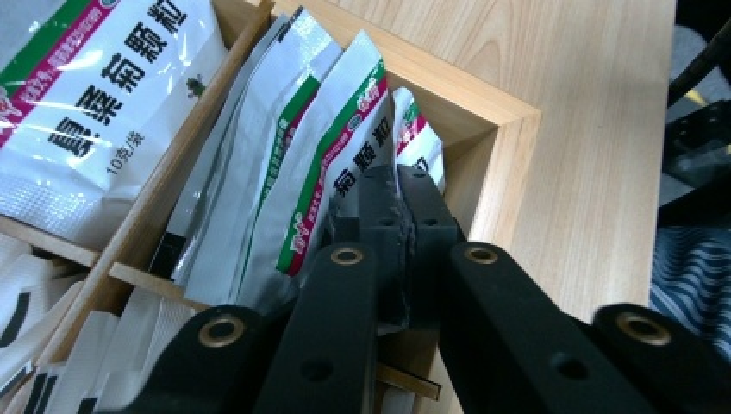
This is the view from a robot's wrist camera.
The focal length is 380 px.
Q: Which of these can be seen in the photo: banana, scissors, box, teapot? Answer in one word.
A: Box
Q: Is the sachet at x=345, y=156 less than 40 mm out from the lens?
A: no
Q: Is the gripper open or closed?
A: The gripper is closed or very nearly closed, with its fingertips close together.
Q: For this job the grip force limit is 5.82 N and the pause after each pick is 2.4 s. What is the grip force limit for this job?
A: The grip force limit is 5.82 N.
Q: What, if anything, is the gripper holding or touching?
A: The gripper's fingertips are down in a box compartment against some white sachets, but it isn't clear whether one is gripped.
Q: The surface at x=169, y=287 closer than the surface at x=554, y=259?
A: yes
